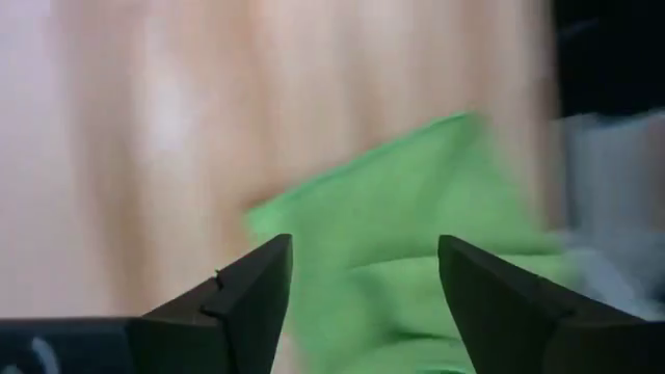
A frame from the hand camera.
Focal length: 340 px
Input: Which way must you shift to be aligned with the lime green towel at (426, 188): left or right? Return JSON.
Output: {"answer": "right"}
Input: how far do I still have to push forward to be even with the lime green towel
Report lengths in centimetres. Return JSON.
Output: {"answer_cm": 9.8}
